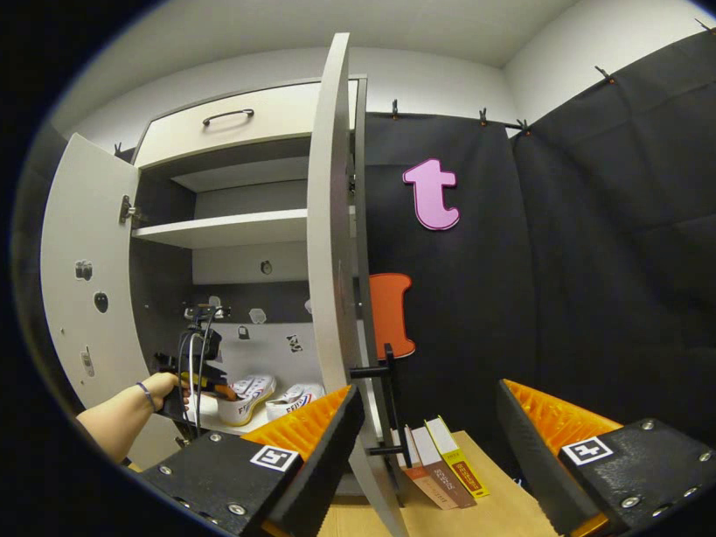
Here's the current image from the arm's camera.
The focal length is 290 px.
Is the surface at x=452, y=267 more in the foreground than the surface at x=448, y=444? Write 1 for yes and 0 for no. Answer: 0
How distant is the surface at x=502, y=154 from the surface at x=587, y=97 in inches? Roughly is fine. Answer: 18 inches
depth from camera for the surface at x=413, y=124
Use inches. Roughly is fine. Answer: 36 inches
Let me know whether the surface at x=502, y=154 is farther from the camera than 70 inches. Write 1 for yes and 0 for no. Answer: 0
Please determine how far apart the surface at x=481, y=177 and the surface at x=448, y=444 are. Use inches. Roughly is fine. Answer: 38 inches
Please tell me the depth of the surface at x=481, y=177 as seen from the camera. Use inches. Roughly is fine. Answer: 36 inches
